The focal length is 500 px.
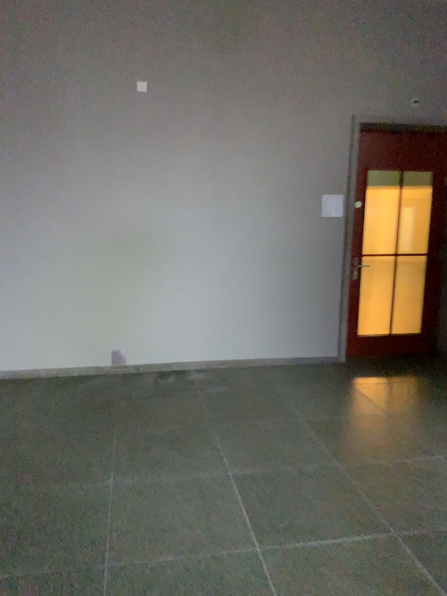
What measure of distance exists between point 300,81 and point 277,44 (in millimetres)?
388

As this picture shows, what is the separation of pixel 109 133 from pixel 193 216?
3.44 feet

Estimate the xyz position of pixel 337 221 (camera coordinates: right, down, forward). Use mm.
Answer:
(1135, -693, 4910)

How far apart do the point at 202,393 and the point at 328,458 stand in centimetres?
140

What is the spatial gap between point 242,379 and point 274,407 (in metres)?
0.72

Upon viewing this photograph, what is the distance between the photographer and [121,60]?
4332 mm

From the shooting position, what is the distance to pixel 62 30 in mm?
4219

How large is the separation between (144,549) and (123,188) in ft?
10.3

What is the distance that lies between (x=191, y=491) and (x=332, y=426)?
4.27 feet

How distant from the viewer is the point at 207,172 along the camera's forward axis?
4.63 meters

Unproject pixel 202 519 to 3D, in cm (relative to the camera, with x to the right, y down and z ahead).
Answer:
(-10, 114, 250)

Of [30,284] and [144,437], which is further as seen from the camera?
[30,284]

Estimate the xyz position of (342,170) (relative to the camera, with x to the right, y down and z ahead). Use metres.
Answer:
(1.17, -1.18, 4.84)

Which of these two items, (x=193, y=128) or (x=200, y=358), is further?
(x=200, y=358)

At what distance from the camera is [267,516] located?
2523 mm

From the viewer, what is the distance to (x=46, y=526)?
242 centimetres

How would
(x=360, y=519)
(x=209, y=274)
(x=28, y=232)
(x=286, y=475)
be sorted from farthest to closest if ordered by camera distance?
(x=209, y=274)
(x=28, y=232)
(x=286, y=475)
(x=360, y=519)

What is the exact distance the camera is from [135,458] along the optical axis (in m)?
3.08

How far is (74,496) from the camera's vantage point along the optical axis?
2666 millimetres

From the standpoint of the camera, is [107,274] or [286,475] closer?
[286,475]

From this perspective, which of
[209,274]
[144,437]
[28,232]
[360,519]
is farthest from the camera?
[209,274]

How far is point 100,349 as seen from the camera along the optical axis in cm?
471

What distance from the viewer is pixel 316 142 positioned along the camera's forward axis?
15.6 feet
